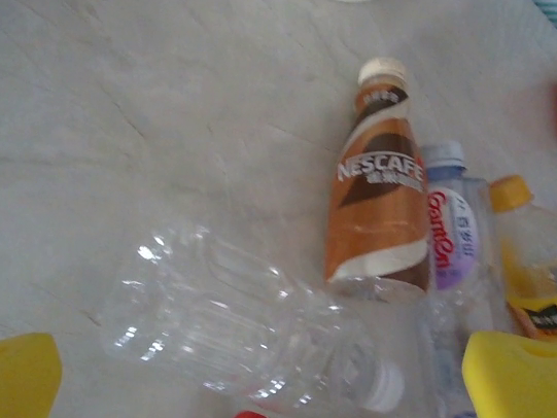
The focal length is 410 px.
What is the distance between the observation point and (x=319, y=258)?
0.857 ft

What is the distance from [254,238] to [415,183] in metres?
0.097

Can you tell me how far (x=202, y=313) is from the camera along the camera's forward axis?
8.69 inches

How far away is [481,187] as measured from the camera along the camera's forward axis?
10.49 inches

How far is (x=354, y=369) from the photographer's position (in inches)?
8.69

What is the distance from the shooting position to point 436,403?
0.844 feet

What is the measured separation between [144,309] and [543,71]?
1.467 feet

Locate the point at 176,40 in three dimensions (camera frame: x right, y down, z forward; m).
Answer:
(-0.063, -0.103, 0.242)

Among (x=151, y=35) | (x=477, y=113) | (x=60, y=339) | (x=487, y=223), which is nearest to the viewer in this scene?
(x=60, y=339)

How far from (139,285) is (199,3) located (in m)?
0.180

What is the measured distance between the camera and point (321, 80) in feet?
0.946

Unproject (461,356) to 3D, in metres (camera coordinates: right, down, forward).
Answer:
(0.109, 0.088, 0.247)

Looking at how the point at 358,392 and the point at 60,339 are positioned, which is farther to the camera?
the point at 358,392

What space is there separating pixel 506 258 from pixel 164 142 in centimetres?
25.9

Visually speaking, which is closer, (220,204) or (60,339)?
(60,339)

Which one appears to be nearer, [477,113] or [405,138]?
[405,138]

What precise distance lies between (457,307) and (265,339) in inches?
4.63

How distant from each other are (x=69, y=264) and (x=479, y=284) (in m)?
0.233

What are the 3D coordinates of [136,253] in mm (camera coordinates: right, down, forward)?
(-75, 24, 210)

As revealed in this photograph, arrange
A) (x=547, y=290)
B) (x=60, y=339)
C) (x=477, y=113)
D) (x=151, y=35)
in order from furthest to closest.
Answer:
(x=477, y=113) > (x=547, y=290) > (x=151, y=35) > (x=60, y=339)

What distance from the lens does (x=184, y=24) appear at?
24.7 centimetres

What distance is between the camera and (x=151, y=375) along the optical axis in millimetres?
204

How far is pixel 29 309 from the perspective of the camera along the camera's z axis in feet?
0.604
